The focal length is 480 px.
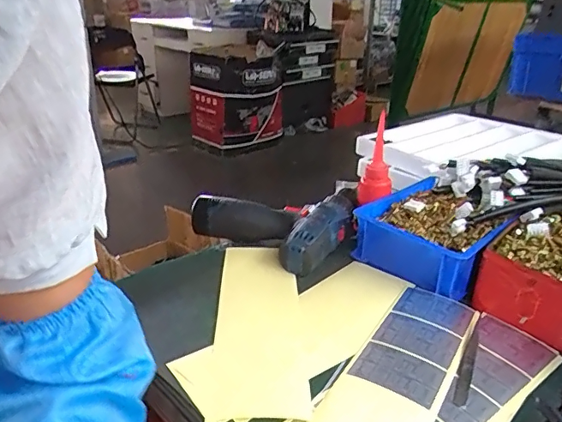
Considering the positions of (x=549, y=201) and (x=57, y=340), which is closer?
(x=57, y=340)

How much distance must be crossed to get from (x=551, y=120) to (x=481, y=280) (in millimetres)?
1168

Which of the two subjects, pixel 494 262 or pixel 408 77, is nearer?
pixel 494 262

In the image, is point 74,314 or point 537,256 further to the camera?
point 537,256

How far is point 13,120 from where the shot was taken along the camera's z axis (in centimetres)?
21.2

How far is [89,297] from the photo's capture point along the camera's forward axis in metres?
0.326

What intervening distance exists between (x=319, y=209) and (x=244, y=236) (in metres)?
0.103

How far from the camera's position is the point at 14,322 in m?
0.299

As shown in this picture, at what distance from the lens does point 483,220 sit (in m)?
0.576

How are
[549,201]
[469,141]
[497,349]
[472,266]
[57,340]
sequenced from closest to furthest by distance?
[57,340]
[497,349]
[472,266]
[549,201]
[469,141]

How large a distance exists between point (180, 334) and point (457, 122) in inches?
33.54

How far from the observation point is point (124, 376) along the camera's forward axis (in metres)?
0.316

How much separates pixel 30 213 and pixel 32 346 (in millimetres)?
116

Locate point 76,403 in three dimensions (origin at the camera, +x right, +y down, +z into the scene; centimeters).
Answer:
(-12.3, 11.6, 29.1)

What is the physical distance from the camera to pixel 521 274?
1.568ft

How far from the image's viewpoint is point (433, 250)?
0.526 meters

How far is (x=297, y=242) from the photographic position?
1.876ft

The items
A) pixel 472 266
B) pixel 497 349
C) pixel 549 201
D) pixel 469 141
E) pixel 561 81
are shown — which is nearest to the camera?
pixel 497 349

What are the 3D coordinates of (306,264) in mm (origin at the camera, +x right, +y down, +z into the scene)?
(29, 62, 559)

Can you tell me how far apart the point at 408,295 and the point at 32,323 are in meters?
0.388

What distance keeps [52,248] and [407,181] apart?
647 mm

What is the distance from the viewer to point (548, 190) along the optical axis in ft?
1.930

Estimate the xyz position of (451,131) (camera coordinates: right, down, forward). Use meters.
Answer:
(0.394, -0.183, 1.119)
